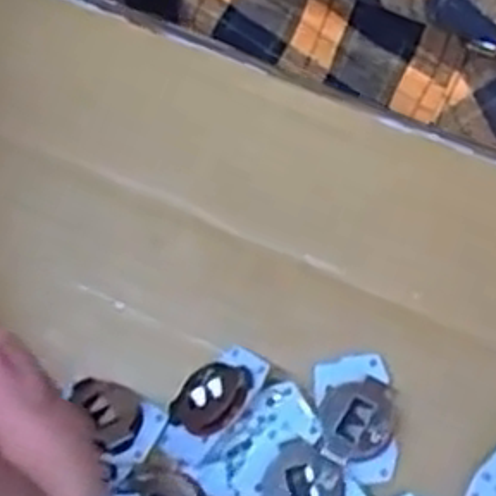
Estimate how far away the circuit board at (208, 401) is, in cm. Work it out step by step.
Edges: (252, 353), (165, 455)
Physical size ≈ 3.2 cm
Size in the image = √((252 − 165)² + (455 − 353)²) = 134 px
Focal length ≈ 1070 px
Distance from the camera = focal length × physical size ÷ size in the image = 1070 × 3.2 ÷ 134 = 25.6 cm
